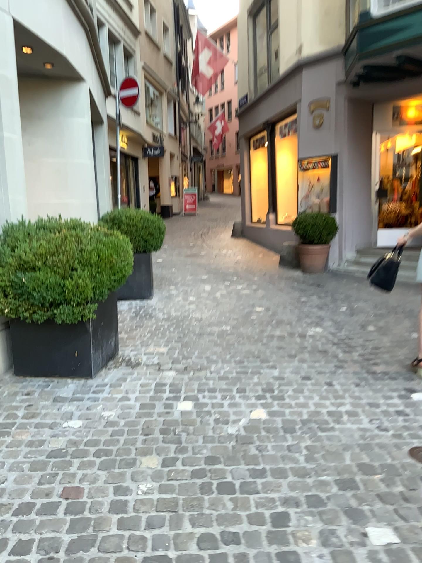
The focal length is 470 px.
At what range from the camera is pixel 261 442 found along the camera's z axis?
2.49 metres

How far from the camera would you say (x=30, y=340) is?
338 centimetres

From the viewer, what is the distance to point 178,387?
10.5 feet

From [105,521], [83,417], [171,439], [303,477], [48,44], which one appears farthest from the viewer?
[48,44]

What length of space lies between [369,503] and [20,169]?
10.8ft

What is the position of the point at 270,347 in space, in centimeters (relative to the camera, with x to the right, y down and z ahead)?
(52, 63, 405)

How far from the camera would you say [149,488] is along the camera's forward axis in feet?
6.86

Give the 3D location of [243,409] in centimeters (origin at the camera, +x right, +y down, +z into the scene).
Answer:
(21, 82, 287)

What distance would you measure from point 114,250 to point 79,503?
5.88 feet

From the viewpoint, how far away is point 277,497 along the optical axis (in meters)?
2.03

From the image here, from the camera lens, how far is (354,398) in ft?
9.96

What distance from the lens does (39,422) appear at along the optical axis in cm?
269

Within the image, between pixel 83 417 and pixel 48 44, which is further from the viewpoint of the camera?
pixel 48 44

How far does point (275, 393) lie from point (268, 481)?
0.99 m

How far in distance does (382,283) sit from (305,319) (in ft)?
5.34

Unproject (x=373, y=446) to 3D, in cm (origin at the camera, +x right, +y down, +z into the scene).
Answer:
(86, 90, 244)

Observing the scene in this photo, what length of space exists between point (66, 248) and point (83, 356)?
0.78m

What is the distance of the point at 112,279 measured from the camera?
3.31 meters

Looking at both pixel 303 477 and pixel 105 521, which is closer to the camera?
pixel 105 521

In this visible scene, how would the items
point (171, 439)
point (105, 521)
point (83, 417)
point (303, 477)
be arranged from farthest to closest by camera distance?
point (83, 417) > point (171, 439) > point (303, 477) > point (105, 521)

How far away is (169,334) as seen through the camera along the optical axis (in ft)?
14.6

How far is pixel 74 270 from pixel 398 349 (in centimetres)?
276

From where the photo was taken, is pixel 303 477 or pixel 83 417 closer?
pixel 303 477
